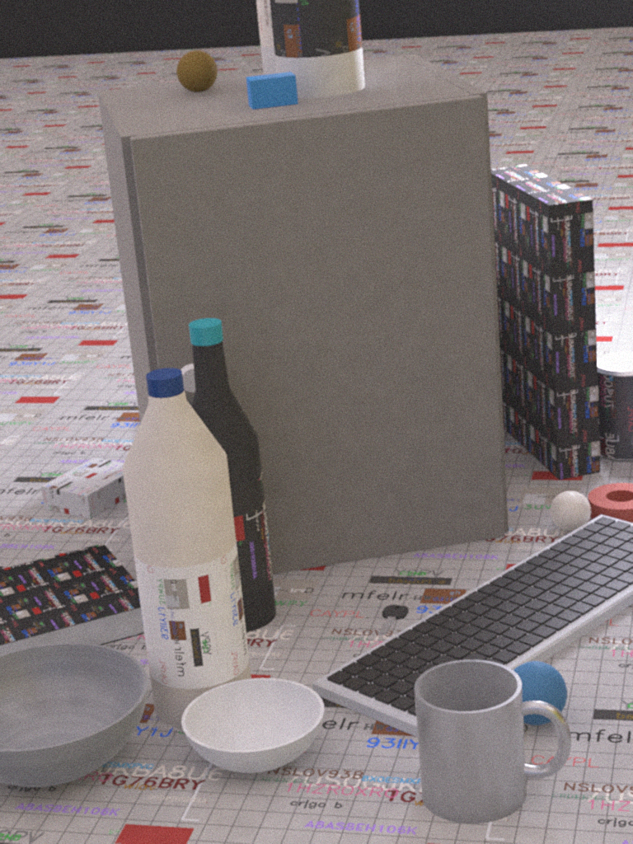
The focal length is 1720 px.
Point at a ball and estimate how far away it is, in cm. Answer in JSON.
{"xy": [197, 71], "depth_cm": 176.5}
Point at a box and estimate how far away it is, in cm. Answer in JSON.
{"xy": [547, 319], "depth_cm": 187.8}
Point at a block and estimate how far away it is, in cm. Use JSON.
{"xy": [272, 91], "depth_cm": 166.9}
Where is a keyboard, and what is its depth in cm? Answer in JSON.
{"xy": [497, 621], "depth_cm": 159.7}
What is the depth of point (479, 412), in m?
1.745
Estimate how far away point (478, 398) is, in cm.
173.9
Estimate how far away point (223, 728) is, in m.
1.466
